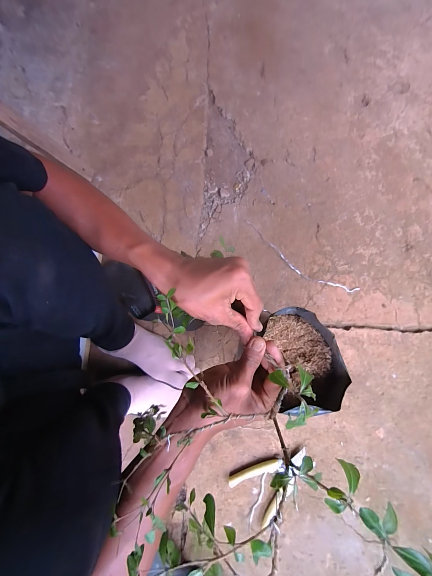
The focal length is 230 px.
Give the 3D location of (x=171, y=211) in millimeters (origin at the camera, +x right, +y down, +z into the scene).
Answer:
(-113, -197, 600)

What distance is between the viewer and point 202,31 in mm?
747

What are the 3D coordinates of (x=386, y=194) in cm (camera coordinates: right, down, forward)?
(45.4, -24.8, 62.5)

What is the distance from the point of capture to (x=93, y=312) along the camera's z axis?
0.296 meters

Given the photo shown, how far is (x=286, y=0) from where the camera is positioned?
749 mm

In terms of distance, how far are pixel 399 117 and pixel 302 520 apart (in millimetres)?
1041

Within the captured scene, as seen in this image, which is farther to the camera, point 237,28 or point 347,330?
point 237,28

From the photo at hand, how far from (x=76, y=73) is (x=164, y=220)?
56.8 centimetres

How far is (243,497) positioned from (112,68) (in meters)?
1.188

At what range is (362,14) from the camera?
2.535 feet

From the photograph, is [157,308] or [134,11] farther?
[134,11]

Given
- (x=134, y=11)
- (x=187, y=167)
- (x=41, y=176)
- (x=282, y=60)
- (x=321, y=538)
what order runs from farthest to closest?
(x=134, y=11), (x=282, y=60), (x=187, y=167), (x=321, y=538), (x=41, y=176)

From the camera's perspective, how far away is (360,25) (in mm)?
765

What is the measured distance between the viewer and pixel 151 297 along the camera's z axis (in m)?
0.528

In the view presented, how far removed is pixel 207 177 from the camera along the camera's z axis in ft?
2.085

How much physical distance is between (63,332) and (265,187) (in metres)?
0.563

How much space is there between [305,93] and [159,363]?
2.762 ft

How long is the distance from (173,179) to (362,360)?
63.9 cm

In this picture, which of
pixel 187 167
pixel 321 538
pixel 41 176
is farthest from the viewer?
pixel 187 167

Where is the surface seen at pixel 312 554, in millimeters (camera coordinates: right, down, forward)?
(182, 502, 442)

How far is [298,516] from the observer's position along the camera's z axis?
0.460 m

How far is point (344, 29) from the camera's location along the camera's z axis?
2.499ft

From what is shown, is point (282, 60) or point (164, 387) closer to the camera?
point (164, 387)
